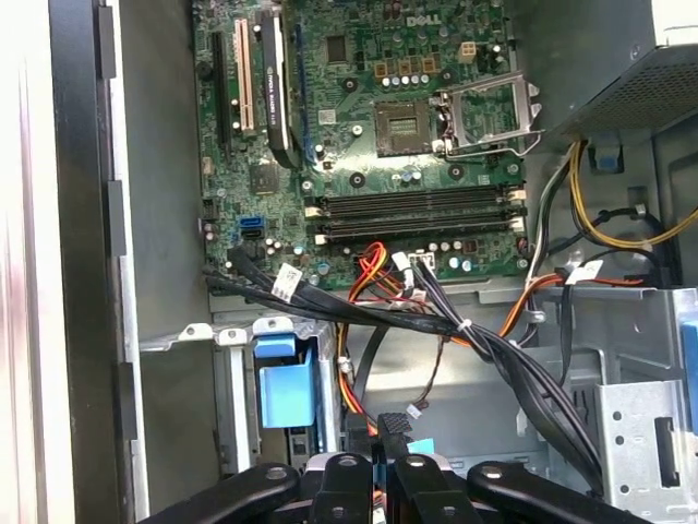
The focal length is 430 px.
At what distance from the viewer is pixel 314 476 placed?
0.362ft

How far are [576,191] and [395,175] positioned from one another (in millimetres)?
130

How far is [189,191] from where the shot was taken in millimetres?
310

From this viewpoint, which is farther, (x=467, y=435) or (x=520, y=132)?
(x=467, y=435)

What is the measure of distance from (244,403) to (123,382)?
51 mm

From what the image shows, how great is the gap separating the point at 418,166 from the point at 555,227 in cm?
11.8

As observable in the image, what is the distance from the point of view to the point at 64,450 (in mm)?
352

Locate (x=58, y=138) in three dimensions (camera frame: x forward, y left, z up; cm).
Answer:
(17.7, 11.9, 5.3)

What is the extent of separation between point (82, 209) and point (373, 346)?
192 mm

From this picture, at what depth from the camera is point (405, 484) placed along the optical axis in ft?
0.336

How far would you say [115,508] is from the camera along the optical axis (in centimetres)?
17.2

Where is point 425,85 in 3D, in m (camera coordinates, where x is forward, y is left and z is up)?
(0.334, -0.062, 0.140)

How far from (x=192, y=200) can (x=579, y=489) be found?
33.5cm

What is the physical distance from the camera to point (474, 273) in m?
0.328

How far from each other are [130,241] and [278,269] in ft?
0.505

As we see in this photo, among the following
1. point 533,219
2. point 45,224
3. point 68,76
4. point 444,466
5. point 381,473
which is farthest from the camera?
point 45,224

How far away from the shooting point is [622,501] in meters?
0.179

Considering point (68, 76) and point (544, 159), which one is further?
point (544, 159)

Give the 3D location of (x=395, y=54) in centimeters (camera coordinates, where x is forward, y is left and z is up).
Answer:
(33.6, -3.8, 16.6)

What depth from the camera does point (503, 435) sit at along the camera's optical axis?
0.339 metres

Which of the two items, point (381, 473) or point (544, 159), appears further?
point (544, 159)

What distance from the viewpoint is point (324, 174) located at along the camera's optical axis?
0.334 metres

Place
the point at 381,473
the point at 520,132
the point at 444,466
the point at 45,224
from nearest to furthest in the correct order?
the point at 444,466 → the point at 381,473 → the point at 520,132 → the point at 45,224
